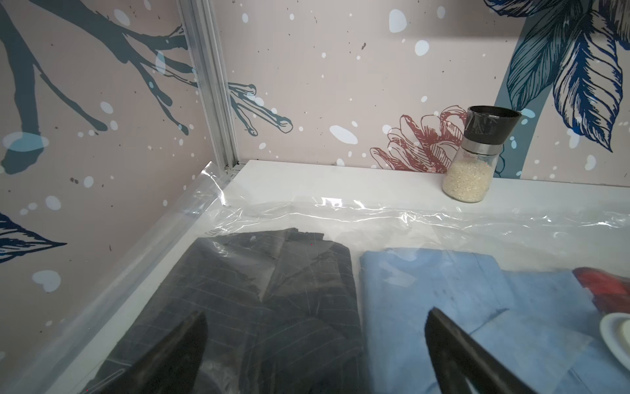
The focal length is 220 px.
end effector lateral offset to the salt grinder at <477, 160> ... 24.1 cm to the right
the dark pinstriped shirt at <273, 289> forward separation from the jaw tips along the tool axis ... 8.7 cm
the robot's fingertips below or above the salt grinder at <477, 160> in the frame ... below
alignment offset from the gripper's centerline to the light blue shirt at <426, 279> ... 11.2 cm to the right / 8.3 cm down
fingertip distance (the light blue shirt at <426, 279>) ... 16.9 cm
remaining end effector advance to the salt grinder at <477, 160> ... 24.7 cm
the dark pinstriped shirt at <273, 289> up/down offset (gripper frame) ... 8.5 cm down
